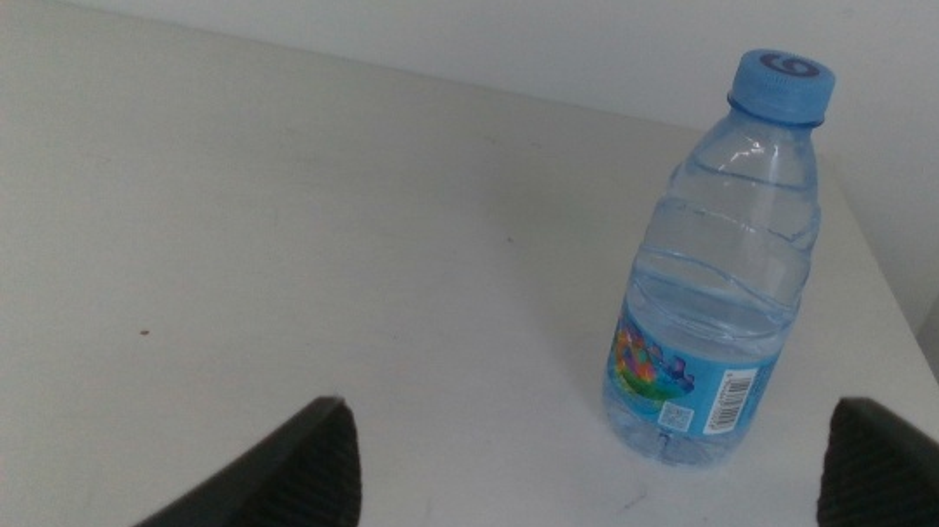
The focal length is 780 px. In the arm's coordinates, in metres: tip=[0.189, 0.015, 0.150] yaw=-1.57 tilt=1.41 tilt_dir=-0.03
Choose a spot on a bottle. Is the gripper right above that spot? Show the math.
Bottle: pixel (719, 274)
Spot straight below the gripper: below the image
Error right in the image: about 0.057 m
Error up in the image: about 0.137 m
Image right, in the arm's axes = (cos(yaw), sin(yaw)) = (cos(-1.57), sin(-1.57)) = (0.001, -1.000)
Image up, in the arm's axes = (-sin(yaw), cos(yaw)) = (1.000, 0.001)
Move = error right * image right + error up * image up = 0.057 * (0.001, -1.000) + 0.137 * (1.000, 0.001) = (0.137, -0.057) m
New position = tip + move = (0.189, 0.015) + (0.137, -0.057) = (0.326, -0.042) m
Length of the move = sqrt(0.137^2 + (-0.057)^2) = 0.148 m
Lined up (within 0.02 m)? 0.148 >= 0.02, so no
